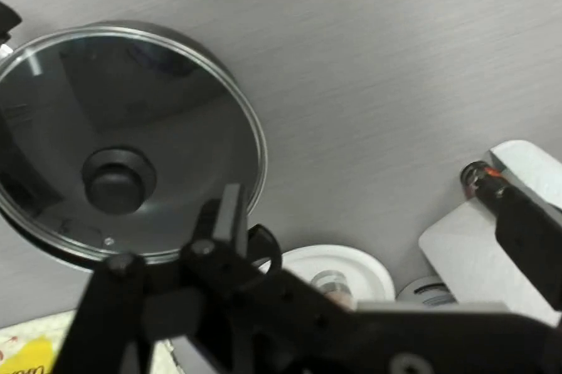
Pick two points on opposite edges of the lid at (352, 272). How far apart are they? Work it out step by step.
Real size ≈ 15.3 cm
Opposite edges: (289, 250), (394, 288)
Size in the image = √((394 − 289)² + (288 − 250)²) = 112 px
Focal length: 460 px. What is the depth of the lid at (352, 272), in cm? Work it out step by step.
Depth = focal length × real size / size in the image = 460 × 15.3 / 112 = 62.8 cm
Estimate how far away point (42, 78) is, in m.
0.374
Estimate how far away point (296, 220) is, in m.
0.580
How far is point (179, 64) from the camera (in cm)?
37.6
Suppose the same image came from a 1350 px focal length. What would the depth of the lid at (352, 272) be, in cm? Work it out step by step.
Depth = focal length × real size / size in the image = 1350 × 15.3 / 112 = 184.4 cm
